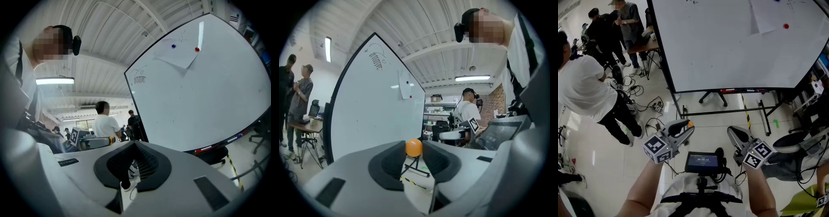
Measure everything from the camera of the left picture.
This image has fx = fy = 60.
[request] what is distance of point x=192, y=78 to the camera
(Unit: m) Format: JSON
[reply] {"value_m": 0.296}
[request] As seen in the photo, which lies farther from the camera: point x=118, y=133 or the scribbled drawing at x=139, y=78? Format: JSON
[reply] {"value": "point x=118, y=133"}
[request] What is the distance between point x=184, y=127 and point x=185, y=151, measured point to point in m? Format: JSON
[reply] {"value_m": 0.174}
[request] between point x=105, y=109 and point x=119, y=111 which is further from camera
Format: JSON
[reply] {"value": "point x=119, y=111"}
